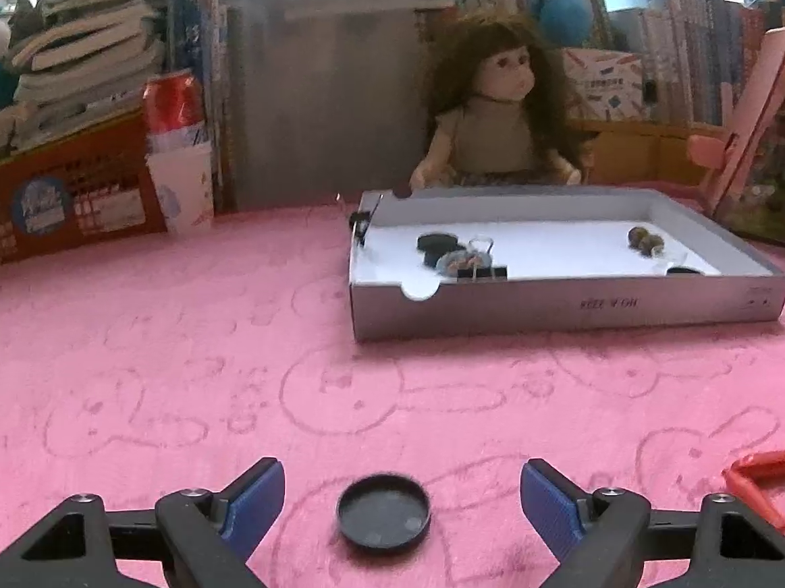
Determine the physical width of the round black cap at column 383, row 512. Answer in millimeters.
About 33 mm.
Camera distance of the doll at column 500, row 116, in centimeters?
Close to 48.9 cm.
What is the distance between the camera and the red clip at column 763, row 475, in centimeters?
Somewhere near 16.9 cm.
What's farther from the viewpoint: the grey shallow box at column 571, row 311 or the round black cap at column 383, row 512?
The grey shallow box.
